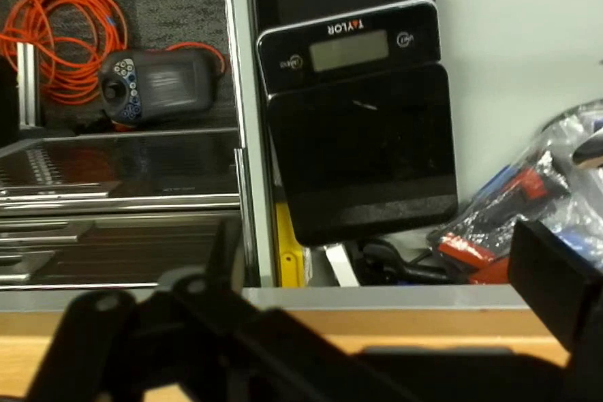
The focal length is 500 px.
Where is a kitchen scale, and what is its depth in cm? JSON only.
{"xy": [356, 78], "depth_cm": 40.8}
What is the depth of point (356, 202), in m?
0.446
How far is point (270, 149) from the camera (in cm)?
43.6
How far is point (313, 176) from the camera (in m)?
0.436
